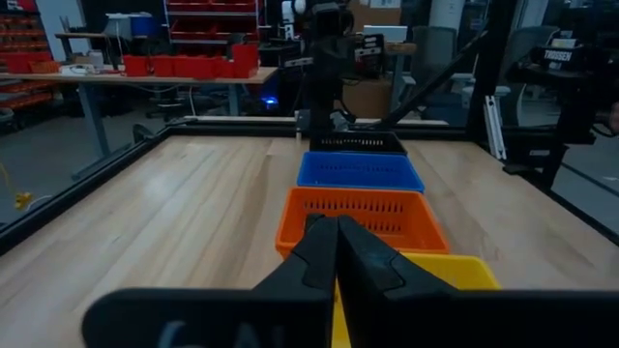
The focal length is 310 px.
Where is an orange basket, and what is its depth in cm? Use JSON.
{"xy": [392, 213], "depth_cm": 36.6}
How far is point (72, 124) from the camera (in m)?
3.70
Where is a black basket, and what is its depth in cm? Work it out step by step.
Pixel: (360, 141)
Opposite edges: (311, 139), (401, 143)
Apparent size = √((401 − 311)² + (143 − 139)²) = 90 px
Actual size ≈ 15.0 cm
Depth = focal length × actual size ÷ apparent size = 310 × 15.0 ÷ 90 = 51.7 cm
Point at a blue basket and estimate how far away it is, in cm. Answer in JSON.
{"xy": [332, 169], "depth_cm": 47.6}
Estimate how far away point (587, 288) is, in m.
0.32
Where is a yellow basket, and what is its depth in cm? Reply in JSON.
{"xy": [462, 271], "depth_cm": 24.7}
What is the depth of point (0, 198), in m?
2.10
